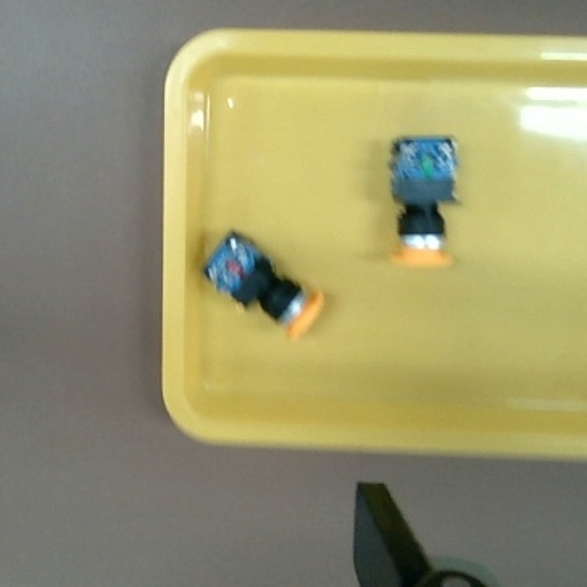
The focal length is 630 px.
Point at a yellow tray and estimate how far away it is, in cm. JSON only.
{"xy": [541, 347], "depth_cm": 42.6}
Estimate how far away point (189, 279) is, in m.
0.409
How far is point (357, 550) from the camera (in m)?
0.147
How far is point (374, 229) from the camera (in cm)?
41.6
